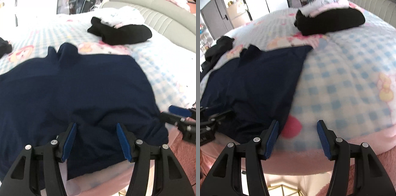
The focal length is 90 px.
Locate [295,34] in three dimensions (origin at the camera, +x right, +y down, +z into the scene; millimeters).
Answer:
(-9, -235, 287)

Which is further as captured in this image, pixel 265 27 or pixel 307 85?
pixel 265 27

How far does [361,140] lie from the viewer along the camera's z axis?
96 millimetres

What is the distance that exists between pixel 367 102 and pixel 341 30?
0.996 feet

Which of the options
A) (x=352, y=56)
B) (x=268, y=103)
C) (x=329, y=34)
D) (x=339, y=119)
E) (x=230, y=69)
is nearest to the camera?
(x=339, y=119)

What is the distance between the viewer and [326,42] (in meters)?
0.23

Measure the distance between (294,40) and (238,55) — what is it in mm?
214

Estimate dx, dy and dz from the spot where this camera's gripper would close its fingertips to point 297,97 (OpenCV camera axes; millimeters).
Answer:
(-1, -38, 13)

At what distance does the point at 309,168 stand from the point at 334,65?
178 millimetres

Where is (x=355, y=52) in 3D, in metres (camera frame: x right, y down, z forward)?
(0.138, -0.108, 0.172)

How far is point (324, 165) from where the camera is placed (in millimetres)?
94

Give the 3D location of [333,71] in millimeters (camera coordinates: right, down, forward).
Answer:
(64, -47, 153)

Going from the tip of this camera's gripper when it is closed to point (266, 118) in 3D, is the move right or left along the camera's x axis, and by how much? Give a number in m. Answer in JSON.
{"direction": "left", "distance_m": 0.047}

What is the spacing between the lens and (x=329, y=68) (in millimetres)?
158

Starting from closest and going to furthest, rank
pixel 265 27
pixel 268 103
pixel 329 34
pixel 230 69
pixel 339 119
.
1. pixel 339 119
2. pixel 268 103
3. pixel 230 69
4. pixel 329 34
5. pixel 265 27

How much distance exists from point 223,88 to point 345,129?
0.27 meters

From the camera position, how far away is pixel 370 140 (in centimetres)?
9.3

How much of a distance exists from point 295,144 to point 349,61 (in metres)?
0.18

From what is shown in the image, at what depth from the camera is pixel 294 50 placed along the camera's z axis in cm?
19.8

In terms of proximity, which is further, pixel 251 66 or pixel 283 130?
pixel 251 66

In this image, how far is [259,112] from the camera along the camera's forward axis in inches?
5.31

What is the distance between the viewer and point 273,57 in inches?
7.74

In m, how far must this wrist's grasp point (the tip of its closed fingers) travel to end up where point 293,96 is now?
0.04

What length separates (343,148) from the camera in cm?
6.0

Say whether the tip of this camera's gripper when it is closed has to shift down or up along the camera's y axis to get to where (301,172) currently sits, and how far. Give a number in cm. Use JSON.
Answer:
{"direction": "down", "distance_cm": 6.2}

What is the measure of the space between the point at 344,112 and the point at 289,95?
0.09m

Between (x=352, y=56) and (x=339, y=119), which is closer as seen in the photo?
(x=339, y=119)
